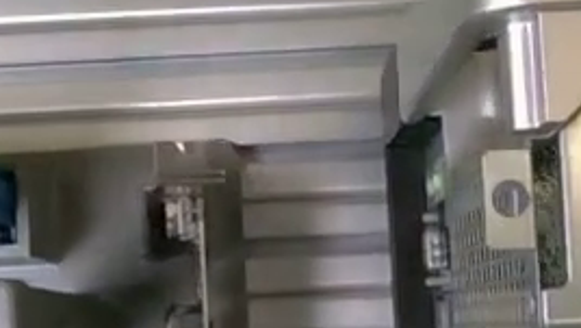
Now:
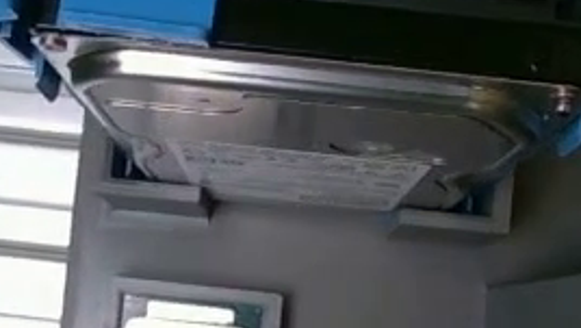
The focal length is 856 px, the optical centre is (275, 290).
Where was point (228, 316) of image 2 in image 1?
out of view
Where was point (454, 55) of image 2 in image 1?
out of view
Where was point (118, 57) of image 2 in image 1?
out of view
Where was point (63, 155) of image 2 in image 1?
out of view
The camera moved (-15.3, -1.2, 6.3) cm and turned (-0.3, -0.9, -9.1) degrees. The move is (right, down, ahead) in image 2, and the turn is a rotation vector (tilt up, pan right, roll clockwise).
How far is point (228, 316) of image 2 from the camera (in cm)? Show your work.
Match in image 1: out of view, so can't triangulate
Depth: about 28.1 cm
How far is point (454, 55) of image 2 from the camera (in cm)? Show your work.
Match in image 1: out of view, so can't triangulate
Depth: about 14.5 cm
